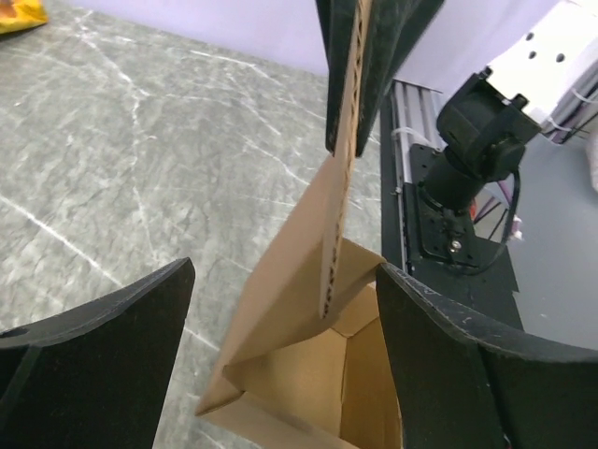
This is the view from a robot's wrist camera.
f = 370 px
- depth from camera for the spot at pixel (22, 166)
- 35.5 centimeters.
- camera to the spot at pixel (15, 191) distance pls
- 33.6 centimeters.
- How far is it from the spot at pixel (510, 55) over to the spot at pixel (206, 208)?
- 31.9 centimeters.
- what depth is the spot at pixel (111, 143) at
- 40.2 centimeters.
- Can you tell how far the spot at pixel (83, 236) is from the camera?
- 32.2 centimeters.
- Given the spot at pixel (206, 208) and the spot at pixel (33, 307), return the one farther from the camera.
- The spot at pixel (206, 208).
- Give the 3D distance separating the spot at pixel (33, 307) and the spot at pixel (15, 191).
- 12.8 centimeters.
